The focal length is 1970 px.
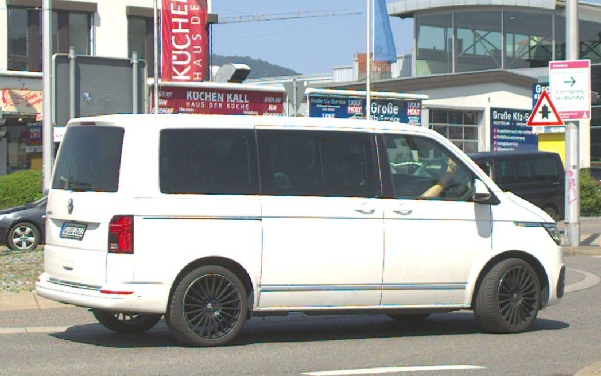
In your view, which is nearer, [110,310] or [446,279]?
[110,310]

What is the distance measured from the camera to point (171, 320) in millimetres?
16213

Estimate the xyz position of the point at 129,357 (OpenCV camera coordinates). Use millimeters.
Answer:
(-1406, 1393, 16156)

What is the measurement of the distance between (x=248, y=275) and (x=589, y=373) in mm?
3112

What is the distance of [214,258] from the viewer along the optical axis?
53.4 ft

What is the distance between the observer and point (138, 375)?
1457 centimetres

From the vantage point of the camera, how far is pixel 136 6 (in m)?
63.9

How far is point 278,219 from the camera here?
1658 cm

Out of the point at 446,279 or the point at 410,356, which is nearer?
the point at 410,356

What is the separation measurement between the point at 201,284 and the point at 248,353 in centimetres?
80

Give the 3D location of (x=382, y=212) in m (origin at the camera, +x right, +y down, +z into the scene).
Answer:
(0.71, 0.21, 17.03)

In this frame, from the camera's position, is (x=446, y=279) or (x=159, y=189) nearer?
(x=159, y=189)

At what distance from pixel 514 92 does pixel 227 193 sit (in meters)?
62.9

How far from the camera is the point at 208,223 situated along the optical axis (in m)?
16.3

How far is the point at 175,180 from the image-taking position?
1632cm

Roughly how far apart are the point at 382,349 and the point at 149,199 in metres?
2.48

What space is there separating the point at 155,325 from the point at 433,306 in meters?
2.59

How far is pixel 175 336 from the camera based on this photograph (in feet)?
52.9

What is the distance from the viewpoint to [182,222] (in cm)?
1622

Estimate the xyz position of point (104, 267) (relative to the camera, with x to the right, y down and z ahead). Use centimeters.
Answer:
(-159, 64, 1596)

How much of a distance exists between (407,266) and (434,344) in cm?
90
